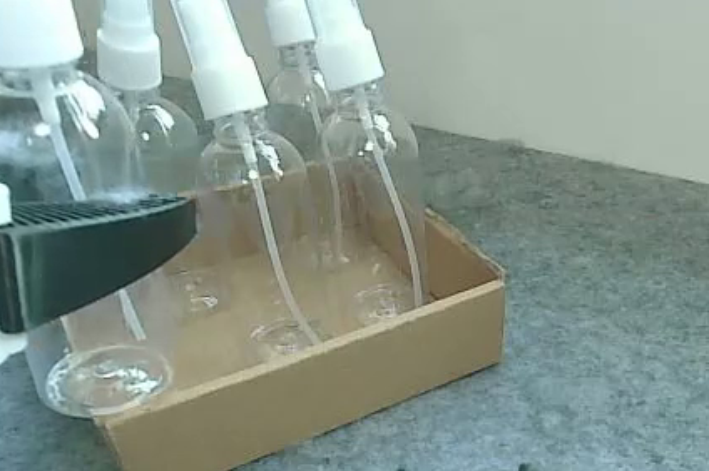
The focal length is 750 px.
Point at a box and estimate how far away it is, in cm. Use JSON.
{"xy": [208, 426], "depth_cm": 25.7}
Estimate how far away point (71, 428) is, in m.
0.294
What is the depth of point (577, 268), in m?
0.378
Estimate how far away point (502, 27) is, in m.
0.459
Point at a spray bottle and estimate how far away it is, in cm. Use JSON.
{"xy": [246, 156], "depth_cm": 26.9}
